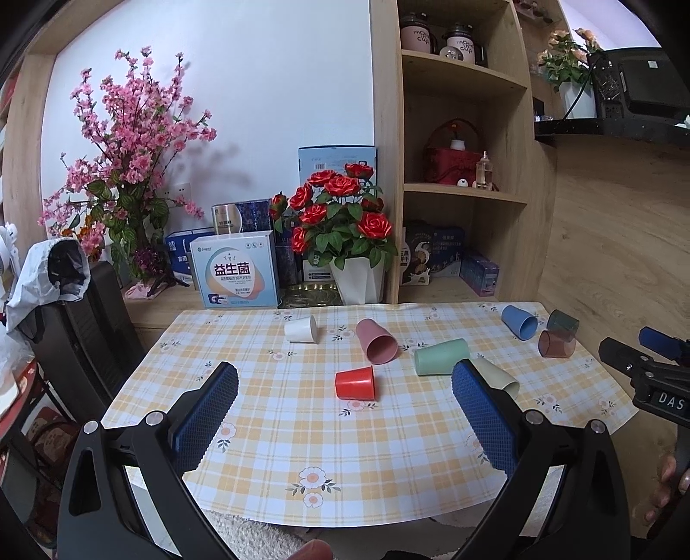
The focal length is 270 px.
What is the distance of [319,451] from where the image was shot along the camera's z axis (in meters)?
0.358

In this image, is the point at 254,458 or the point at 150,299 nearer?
the point at 254,458

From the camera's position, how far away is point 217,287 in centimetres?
81.1

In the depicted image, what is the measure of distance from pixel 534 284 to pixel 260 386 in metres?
0.895

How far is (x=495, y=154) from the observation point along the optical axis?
751 mm

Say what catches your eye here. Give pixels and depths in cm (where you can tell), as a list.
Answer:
- cloth [36,282]
- checked tablecloth [276,431]: 38.9 cm

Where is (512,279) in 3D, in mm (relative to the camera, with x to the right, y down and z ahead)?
(569, -22, 764)

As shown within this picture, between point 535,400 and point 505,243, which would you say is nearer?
point 535,400

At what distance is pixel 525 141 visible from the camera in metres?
0.577

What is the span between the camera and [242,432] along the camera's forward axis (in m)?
0.380

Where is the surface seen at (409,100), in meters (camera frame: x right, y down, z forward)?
(0.254, -0.705, 0.804)

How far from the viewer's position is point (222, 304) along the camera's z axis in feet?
2.746

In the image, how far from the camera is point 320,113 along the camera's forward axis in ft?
2.772

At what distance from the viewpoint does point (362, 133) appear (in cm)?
88.1

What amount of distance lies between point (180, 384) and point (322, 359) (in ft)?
1.076

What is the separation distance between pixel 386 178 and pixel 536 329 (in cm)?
60.7

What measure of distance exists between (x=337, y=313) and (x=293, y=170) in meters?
0.582

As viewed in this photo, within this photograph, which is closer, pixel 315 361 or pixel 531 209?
pixel 315 361
